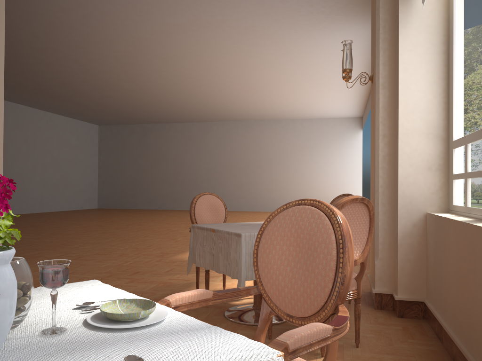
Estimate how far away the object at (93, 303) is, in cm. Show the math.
Opposite edges: (76, 304), (117, 299)
Real span ≈ 10.1 cm
Apparent span = sqrt((117 - 76)^2 + (304 - 299)^2) = 41 px
Focal length ≈ 420 px
Depth = focal length * real span / apparent span = 420 * 10.1 / 41 = 103.5 cm
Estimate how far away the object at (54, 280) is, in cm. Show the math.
Opposite edges: (54, 259), (54, 335)
Real span ≈ 14.7 cm
Apparent span = 335 - 259 = 76 px
Depth = focal length * real span / apparent span = 420 * 14.7 / 76 = 81.2 cm
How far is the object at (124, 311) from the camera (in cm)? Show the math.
Opposite edges: (100, 309), (155, 308)
Real span ≈ 12.0 cm
Apparent span = sqrt((155 - 100)^2 + (309 - 308)^2) = 55 px
Depth = focal length * real span / apparent span = 420 * 12.0 / 55 = 91.6 cm
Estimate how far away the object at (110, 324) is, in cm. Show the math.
Opposite edges: (87, 321), (167, 314)
Real span ≈ 17.5 cm
Apparent span = sqrt((167 - 87)^2 + (321 - 314)^2) = 80 px
Depth = focal length * real span / apparent span = 420 * 17.5 / 80 = 91.9 cm
